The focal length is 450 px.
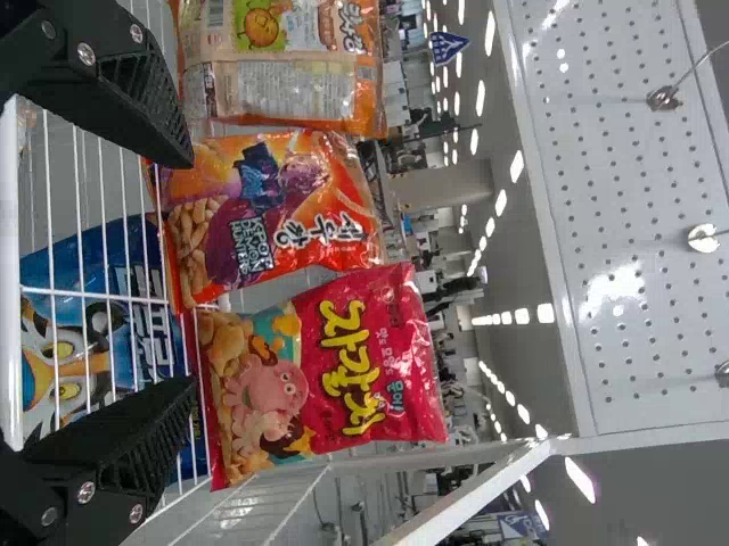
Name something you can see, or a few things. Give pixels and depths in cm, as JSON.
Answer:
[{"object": "red Jagalchi bag", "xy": [343, 377], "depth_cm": 41.0}]

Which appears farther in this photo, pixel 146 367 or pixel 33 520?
pixel 146 367

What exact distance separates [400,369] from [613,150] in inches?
12.07

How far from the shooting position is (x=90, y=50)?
114 mm

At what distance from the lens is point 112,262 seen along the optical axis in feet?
1.414

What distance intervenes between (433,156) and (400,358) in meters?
6.968

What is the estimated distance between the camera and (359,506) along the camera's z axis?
415.9cm

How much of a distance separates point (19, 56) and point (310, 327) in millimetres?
352

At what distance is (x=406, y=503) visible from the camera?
589.1 cm

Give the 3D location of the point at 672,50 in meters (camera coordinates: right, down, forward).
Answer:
(0.309, -0.225, 0.454)

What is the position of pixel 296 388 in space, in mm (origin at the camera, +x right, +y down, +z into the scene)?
(-67, 109, 411)

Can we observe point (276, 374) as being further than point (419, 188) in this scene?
No

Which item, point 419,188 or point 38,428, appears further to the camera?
point 419,188

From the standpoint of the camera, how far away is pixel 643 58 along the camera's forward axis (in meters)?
0.457

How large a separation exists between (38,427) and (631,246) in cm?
58.2

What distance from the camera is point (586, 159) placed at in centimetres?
45.3

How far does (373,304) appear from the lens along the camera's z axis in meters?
0.434

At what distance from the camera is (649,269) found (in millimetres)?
433
